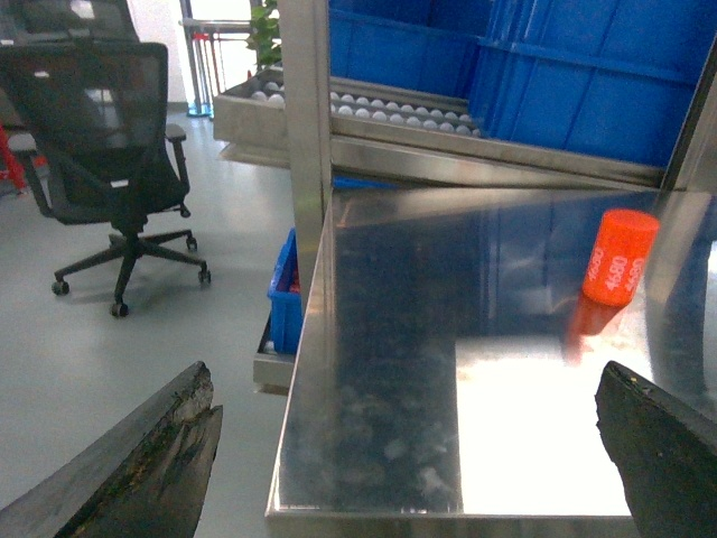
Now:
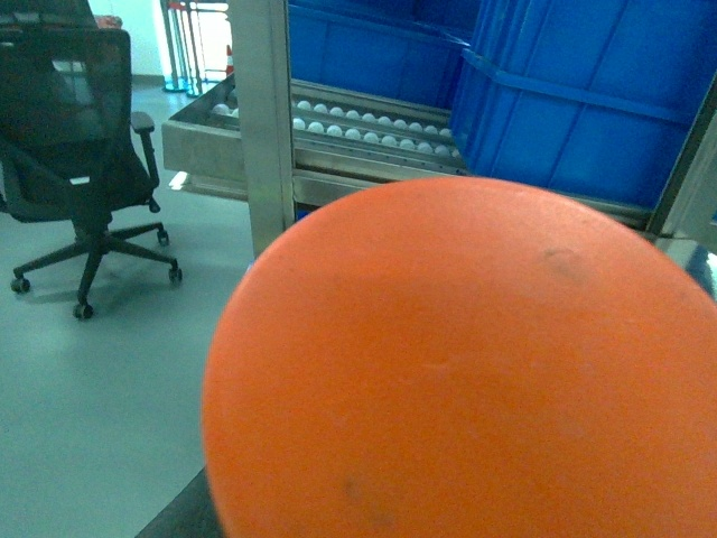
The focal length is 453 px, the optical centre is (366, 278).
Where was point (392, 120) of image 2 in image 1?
[414, 108]
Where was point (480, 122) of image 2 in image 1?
[498, 93]
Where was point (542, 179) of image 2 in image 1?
[559, 144]
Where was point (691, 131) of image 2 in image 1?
[697, 87]
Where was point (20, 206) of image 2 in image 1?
[65, 210]
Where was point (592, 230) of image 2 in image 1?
moved
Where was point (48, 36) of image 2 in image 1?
[97, 50]
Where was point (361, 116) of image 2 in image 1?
[385, 104]
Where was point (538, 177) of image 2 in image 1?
[554, 142]
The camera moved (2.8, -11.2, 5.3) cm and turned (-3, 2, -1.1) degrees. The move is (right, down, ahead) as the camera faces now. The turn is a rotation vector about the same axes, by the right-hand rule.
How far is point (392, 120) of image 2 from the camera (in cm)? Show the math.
Match in image 1: (414, 108)
Lens distortion: small
Without the rotation = (414, 108) rotated by (3, -2, 1.1) degrees = (402, 82)
Shift in y = 82 - 120 = -38 px
Pixels from centre = 82 - 278 = -196 px
Depth = (focal length × move down - pixels from centre × move ahead) / shift = (453 × (-11.2) - (-196) × 5.3) / (-38) = (-5073.6 - (-1038.8)) / (-38) = -4034.8 / (-38) = 106.2 cm
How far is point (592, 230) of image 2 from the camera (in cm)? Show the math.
Match in image 1: it moved, so can't triangulate
Depth ≈ 7.9 cm
